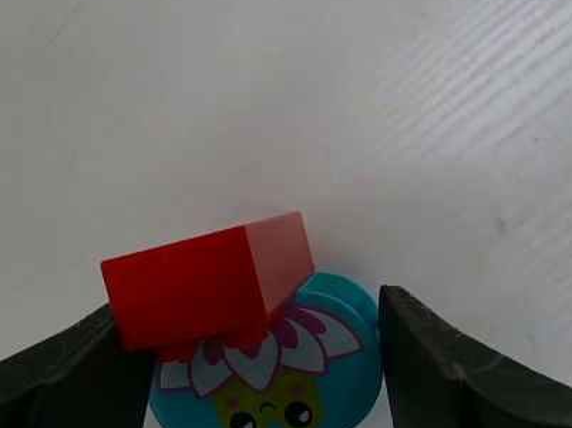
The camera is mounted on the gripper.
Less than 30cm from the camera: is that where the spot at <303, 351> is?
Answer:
Yes
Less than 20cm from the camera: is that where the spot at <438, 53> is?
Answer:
Yes
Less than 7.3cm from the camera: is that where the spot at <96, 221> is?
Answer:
No
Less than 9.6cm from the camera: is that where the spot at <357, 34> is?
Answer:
No
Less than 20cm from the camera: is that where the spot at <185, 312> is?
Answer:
Yes
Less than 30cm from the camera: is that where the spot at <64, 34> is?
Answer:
Yes
